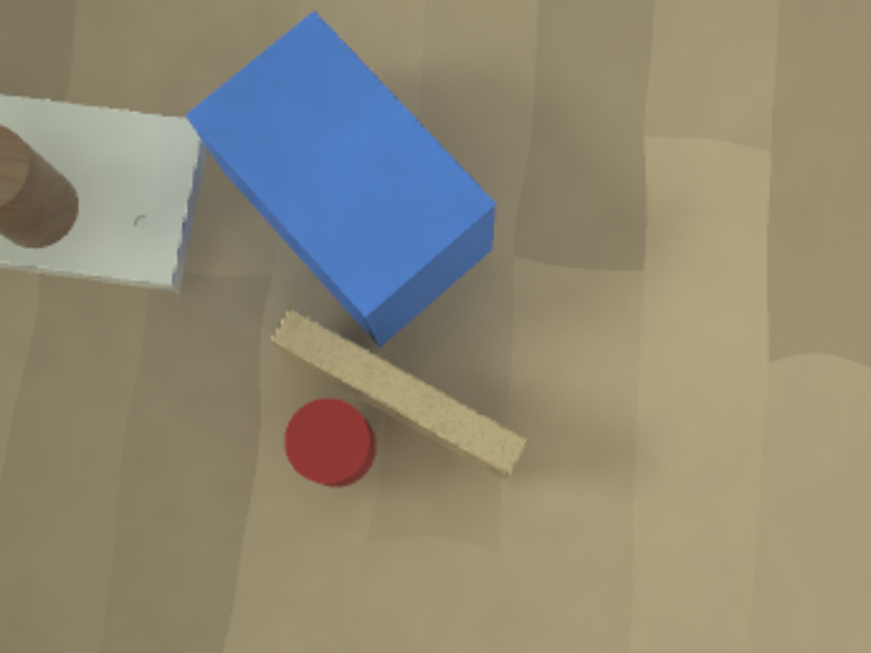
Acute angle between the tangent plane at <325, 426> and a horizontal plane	0 degrees
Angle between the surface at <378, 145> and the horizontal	0 degrees
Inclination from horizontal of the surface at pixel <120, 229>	1 degree
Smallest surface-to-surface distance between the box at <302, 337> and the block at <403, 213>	0.7 cm
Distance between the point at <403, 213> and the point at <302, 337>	5.5 cm
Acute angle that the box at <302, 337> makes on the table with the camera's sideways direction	30 degrees
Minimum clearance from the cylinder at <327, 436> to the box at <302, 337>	0.5 cm
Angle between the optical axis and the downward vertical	11 degrees
